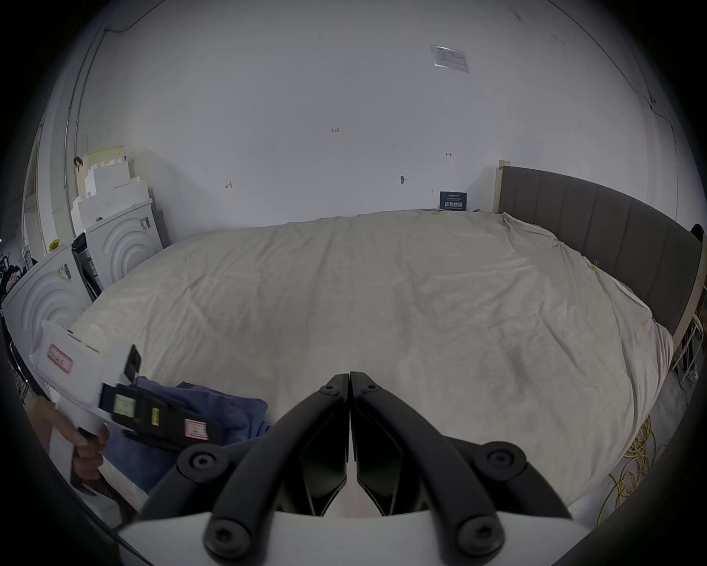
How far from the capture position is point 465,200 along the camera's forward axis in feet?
3.525

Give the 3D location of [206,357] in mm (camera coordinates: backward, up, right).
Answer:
(-281, -124, -248)

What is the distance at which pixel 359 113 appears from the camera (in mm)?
839

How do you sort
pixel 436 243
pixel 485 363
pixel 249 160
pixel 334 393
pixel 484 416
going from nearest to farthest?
pixel 334 393 → pixel 484 416 → pixel 485 363 → pixel 436 243 → pixel 249 160

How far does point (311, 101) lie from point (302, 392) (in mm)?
1216

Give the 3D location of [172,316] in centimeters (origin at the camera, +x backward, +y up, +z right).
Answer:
(-37.0, -7.7, -42.8)

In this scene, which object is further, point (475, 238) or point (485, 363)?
point (475, 238)

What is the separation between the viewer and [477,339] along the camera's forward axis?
0.950 ft

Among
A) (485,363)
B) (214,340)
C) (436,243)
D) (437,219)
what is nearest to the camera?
(485,363)

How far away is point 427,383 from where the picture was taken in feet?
0.788

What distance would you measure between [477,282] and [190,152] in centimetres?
156.6

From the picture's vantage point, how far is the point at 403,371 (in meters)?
0.259

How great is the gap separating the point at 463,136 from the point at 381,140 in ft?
1.557

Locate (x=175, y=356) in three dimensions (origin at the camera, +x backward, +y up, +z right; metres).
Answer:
(-0.275, -0.133, -0.325)

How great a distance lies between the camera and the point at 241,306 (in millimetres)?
396

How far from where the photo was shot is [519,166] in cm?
93.1

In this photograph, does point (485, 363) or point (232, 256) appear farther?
point (232, 256)

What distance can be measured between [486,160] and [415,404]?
4.392ft

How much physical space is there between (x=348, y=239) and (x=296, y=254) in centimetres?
18.6

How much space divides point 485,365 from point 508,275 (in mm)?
299

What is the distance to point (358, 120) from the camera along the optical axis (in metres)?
0.861

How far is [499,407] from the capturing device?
19.1 cm

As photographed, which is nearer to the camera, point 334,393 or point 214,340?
point 334,393
